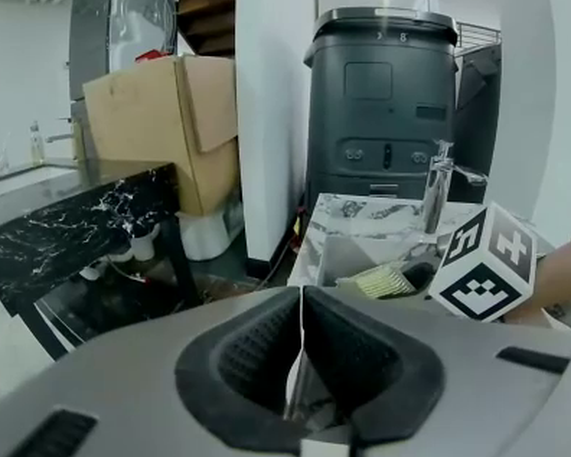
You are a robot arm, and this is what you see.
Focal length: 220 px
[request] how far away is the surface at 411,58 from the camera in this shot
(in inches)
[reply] About 20.0 in.
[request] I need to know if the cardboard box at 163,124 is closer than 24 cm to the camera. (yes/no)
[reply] No.
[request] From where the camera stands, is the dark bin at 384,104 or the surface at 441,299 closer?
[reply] The surface at 441,299.
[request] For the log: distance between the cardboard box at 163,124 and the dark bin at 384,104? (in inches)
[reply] About 27.3 in.
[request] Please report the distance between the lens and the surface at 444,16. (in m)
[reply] About 0.377 m.
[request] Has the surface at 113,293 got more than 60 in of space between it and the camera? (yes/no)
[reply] No.
